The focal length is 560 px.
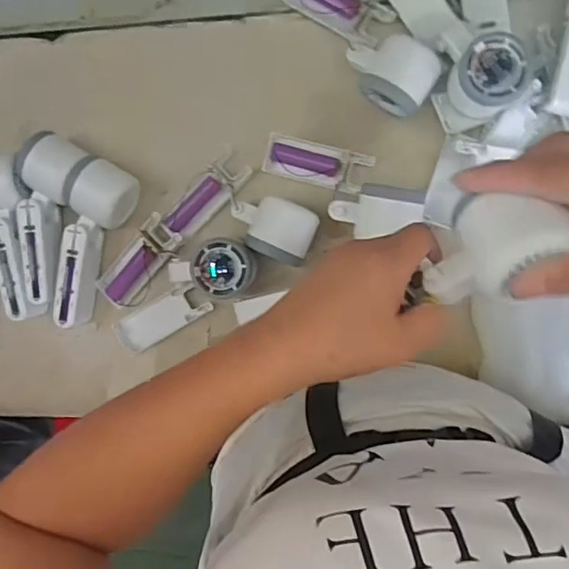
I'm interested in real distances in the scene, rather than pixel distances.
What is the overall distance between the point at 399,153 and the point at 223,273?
0.20 meters

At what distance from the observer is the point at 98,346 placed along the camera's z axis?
0.58 meters

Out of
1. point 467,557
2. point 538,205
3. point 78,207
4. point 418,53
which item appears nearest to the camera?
point 467,557

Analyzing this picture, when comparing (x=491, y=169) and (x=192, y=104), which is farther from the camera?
(x=192, y=104)

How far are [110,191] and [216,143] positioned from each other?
0.12m

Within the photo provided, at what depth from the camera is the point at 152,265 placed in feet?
1.82

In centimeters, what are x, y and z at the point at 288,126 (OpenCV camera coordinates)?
(0.4, -15.9, 56.0)

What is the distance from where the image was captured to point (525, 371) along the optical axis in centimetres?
53.5

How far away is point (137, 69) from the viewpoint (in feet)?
1.82

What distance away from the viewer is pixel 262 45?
0.55m

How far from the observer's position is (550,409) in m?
0.54

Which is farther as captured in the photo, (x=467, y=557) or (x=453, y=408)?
(x=453, y=408)

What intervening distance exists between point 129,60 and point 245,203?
0.19m

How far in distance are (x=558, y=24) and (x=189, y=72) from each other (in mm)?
342

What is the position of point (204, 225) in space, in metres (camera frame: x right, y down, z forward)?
(-0.079, -0.059, 0.553)

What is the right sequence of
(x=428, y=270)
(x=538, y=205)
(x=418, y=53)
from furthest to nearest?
(x=418, y=53) → (x=428, y=270) → (x=538, y=205)

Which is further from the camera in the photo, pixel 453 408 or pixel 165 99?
pixel 165 99

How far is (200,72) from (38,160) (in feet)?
0.59

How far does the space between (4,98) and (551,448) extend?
594 mm

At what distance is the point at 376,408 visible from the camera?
39.4 centimetres

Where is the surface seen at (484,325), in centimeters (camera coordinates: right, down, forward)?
(19.1, 3.9, 52.9)

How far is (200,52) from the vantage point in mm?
552

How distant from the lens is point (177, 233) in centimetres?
55.3
